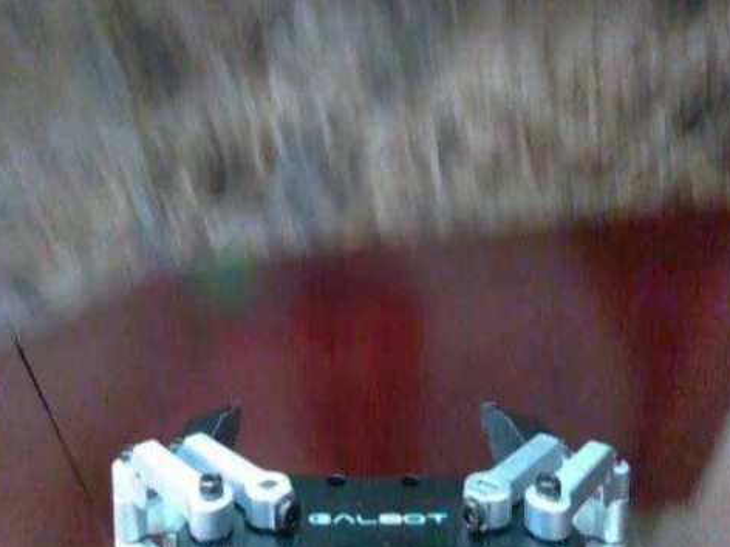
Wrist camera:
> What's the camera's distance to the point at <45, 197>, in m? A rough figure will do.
The camera is 0.35 m from the point at <45, 197>.
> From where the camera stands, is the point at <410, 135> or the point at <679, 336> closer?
The point at <410, 135> is nearer.
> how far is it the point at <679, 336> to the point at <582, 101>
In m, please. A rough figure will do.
About 0.26 m apart.
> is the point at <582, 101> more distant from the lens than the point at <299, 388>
No
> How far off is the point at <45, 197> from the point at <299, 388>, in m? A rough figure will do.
Close to 0.28 m.
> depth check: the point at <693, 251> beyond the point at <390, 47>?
Yes
